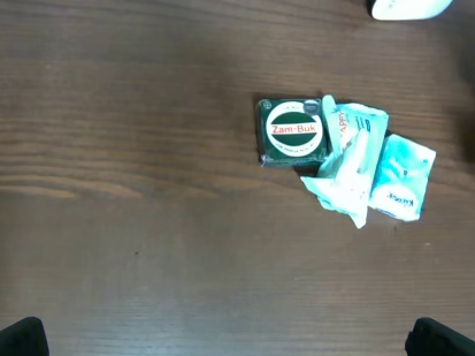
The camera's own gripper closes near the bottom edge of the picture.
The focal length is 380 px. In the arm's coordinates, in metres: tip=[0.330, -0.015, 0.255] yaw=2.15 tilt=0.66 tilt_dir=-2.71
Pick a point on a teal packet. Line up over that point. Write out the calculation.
Teal packet: at (406, 161)
Going straight down, the gripper lands at: (190, 297)
Error right in the image ≈ 0.205 m
Error up in the image ≈ 0.131 m
Image right, in the arm's axes = (cos(yaw), sin(yaw)) = (cos(2.15), sin(2.15)) = (-0.547, 0.837)
Image up, in the arm's axes = (-sin(yaw), cos(yaw)) = (-0.837, -0.547)
Move = error right * image right + error up * image up = 0.205 * (-0.547, 0.837) + 0.131 * (-0.837, -0.547) = (-0.222, 0.100) m
Goal = tip + move = (0.330, -0.015) + (-0.222, 0.100) = (0.108, 0.085) m
Distance to move = sqrt((-0.222)^2 + 0.100^2) = 0.243 m
Already lined up (within 0.02 m)? 0.243 >= 0.02, so no
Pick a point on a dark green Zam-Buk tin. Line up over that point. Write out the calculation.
Dark green Zam-Buk tin: at (293, 142)
Going straight down, the gripper lands at: (190, 297)
Error right in the image ≈ 0.094 m
Error up in the image ≈ 0.148 m
Image right, in the arm's axes = (cos(yaw), sin(yaw)) = (cos(2.15), sin(2.15)) = (-0.547, 0.837)
Image up, in the arm's axes = (-sin(yaw), cos(yaw)) = (-0.837, -0.547)
Move = error right * image right + error up * image up = 0.094 * (-0.547, 0.837) + 0.148 * (-0.837, -0.547) = (-0.175, -0.002) m
Goal = tip + move = (0.330, -0.015) + (-0.175, -0.002) = (0.155, -0.017) m
Distance to move = sqrt((-0.175)^2 + (-0.002)^2) = 0.175 m
Already lined up (within 0.02 m)? 0.175 >= 0.02, so no
